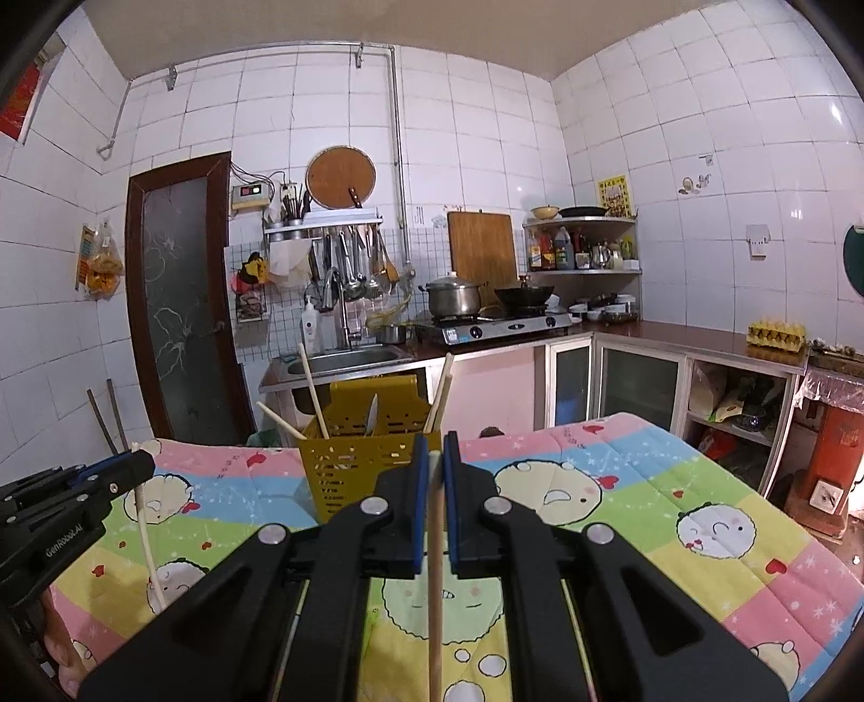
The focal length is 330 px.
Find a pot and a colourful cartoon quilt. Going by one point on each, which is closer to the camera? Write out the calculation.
Pot: at (454, 296), depth ≈ 144.7 cm
Colourful cartoon quilt: at (694, 510), depth ≈ 25.7 cm
Comparison: 25.7 < 144.7
Closer to the camera: colourful cartoon quilt
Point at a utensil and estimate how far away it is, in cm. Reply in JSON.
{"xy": [322, 425], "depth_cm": 37.7}
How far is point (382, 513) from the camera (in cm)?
7.9
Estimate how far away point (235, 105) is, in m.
1.208
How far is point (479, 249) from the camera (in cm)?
187.0
